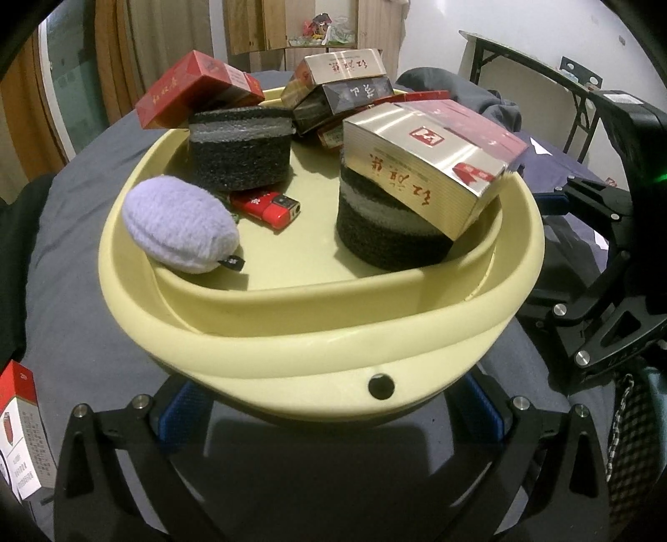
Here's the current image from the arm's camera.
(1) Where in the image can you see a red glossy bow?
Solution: not in view
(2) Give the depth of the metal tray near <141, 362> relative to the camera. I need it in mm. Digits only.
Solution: metal tray not found
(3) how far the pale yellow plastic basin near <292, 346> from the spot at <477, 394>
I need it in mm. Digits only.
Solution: 73
